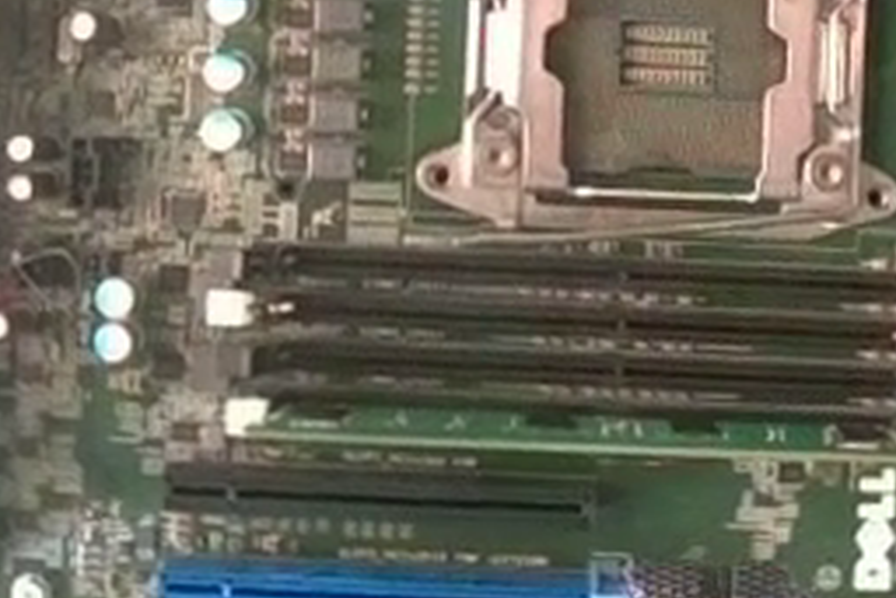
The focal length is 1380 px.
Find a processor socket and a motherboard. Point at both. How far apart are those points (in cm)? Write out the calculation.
Processor socket: pixel (666, 29), depth ≈ 29.6 cm
Motherboard: pixel (582, 75), depth ≈ 29.5 cm
Offset across the image ≈ 2.0 cm
Depth offset = 29.6 − 29.5 = 0.1 cm
Total distance = √(offset across the image² + depth offset²) = √(2.0² + 0.1²) = 2.0 cm
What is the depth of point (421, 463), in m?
0.296
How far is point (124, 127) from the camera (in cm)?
29.6
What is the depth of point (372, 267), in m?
0.293
